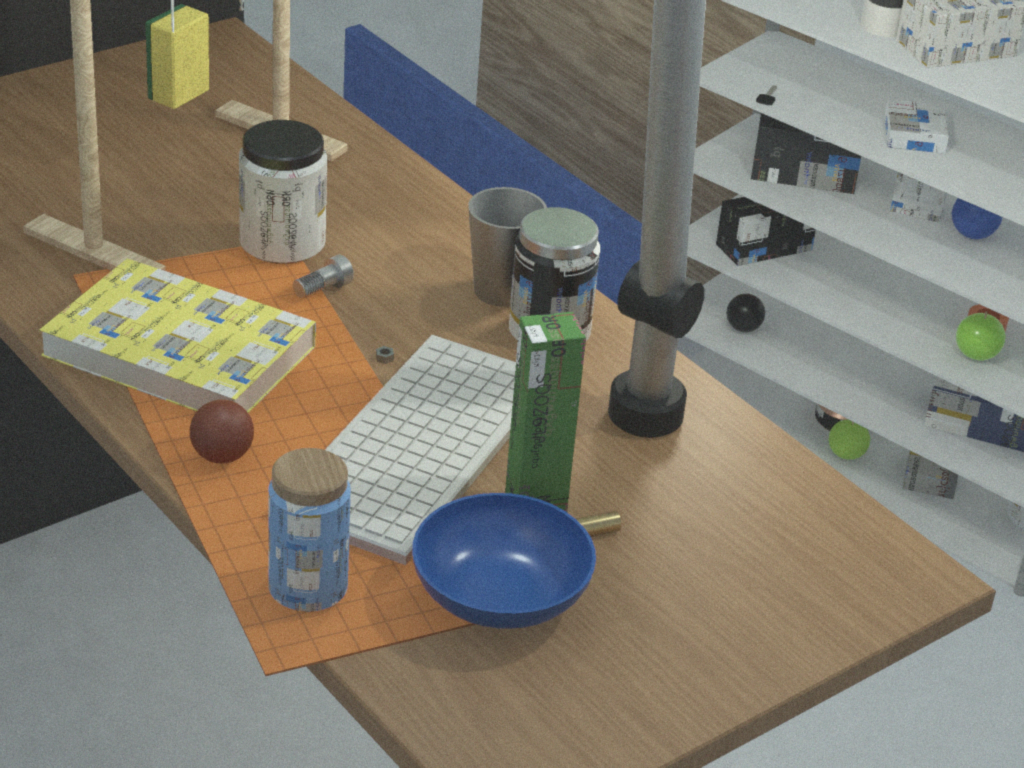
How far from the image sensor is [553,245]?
6.500ft

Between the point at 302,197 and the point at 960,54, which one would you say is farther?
the point at 960,54

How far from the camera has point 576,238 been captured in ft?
6.542

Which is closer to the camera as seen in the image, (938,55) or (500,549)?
(500,549)

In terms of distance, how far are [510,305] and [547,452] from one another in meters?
0.292

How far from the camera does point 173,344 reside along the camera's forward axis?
6.446 ft

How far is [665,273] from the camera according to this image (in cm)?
185.5

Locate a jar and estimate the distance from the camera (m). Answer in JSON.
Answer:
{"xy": [282, 191], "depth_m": 2.085}

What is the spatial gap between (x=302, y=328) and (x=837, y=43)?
3.230 ft

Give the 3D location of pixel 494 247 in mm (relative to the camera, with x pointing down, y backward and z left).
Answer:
(-133, -2063, 17)

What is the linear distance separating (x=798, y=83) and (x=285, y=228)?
3.293 ft

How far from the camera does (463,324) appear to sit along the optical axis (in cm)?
208.2

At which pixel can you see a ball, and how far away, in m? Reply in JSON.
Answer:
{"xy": [221, 431], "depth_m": 1.837}

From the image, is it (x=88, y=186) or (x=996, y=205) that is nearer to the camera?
(x=88, y=186)

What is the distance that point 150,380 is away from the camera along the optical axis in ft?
6.367

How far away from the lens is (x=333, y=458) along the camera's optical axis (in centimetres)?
168.6

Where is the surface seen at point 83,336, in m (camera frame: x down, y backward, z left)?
(-0.044, -1.965, 0.399)

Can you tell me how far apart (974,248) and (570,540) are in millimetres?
1211

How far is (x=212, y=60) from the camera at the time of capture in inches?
98.09
